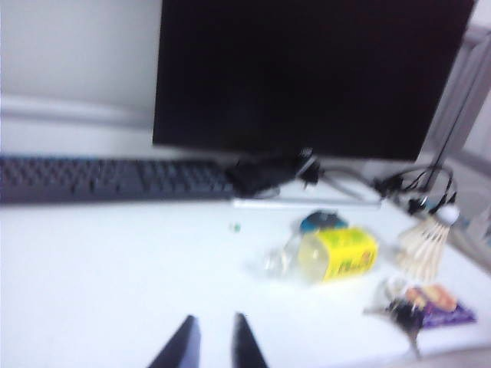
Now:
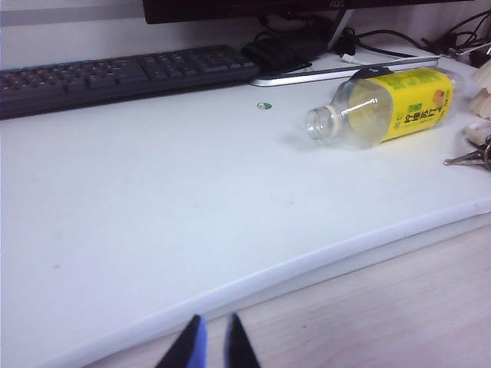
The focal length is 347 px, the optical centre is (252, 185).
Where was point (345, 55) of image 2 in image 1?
[308, 186]
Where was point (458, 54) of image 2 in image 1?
[399, 200]
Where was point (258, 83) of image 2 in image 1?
[234, 203]
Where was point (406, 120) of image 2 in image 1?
[339, 271]
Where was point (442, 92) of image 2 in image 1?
[369, 253]
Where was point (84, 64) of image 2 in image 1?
[91, 162]
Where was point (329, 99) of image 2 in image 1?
[288, 230]
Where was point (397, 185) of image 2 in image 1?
[324, 328]
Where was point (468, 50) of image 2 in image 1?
[407, 198]
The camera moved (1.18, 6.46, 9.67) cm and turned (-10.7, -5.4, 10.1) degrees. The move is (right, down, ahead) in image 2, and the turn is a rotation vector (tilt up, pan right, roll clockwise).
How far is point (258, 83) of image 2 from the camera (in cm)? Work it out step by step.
Same point in image 1: (234, 203)
Lens distortion: small
Without the rotation = (234, 203) rotated by (10.7, 5.4, -10.1) degrees = (264, 138)
Shift in y = 138 - 83 = 55 px
Pixels from centre = 138 - 185 = -47 px
Depth = (focal length · move down - pixels from centre · move ahead) / shift = (347 · 6.46 - (-47) · 9.67) / 55 = (2241.62 - (-454.49)) / 55 = 2696.11 / 55 = 49.0 cm
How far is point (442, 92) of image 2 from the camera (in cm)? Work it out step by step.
Same point in image 1: (369, 253)
Lens distortion: small
Without the rotation = (369, 253) rotated by (10.7, 5.4, -10.1) degrees = (410, 164)
Shift in y = 164 - 92 = 72 px
Pixels from centre = 164 - 185 = -21 px
Depth = (focal length · move down - pixels from centre · move ahead) / shift = (347 · 6.46 - (-21) · 9.67) / 72 = (2241.62 - (-203.07)) / 72 = 2444.69 / 72 = 34.0 cm
